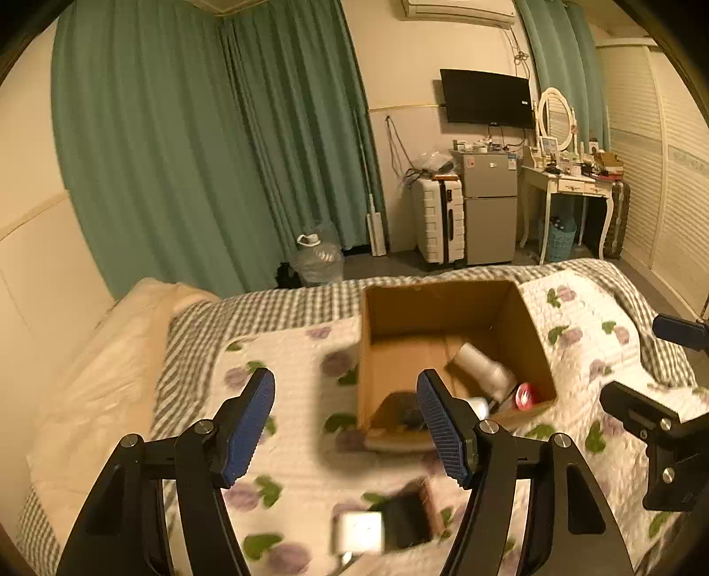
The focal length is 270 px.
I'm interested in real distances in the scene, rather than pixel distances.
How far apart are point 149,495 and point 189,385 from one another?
1.333 ft

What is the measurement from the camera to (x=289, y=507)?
0.810 ft

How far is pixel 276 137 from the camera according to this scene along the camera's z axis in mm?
1812

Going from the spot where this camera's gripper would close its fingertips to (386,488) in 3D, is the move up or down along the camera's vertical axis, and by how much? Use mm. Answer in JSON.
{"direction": "down", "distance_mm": 182}

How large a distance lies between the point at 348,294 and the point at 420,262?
1.624 meters

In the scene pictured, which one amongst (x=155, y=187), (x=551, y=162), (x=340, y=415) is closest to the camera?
(x=340, y=415)

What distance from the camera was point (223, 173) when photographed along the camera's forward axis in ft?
4.723

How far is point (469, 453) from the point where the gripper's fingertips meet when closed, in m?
0.075

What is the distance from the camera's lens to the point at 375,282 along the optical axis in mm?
560

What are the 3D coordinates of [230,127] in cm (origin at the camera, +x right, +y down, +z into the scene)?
(-78.8, -121.9, 149.2)

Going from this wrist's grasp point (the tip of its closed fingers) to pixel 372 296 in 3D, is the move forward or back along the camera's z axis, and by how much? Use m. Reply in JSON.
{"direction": "forward", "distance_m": 0.226}

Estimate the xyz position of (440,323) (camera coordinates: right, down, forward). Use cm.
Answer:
(14.8, 3.1, 39.9)

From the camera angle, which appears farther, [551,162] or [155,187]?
[551,162]

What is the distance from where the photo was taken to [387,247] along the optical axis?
2246mm

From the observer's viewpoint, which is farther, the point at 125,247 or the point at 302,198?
the point at 302,198

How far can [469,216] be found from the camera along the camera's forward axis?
1.587 meters

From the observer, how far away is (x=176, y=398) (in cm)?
37.3

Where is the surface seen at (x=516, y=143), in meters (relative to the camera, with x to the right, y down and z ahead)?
(1.331, -1.233, 1.530)

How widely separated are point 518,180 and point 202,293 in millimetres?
2192

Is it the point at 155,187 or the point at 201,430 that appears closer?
the point at 201,430

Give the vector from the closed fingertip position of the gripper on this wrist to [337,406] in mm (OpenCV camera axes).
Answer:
(-8, 109, 230)

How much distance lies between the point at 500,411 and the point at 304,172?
2121 mm

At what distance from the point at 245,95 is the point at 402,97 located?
3.879 feet

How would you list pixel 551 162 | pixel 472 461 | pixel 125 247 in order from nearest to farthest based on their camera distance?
1. pixel 472 461
2. pixel 125 247
3. pixel 551 162

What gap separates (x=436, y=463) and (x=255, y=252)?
1794 mm

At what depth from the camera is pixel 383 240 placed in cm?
219.7

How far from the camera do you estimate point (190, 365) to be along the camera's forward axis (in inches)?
17.32
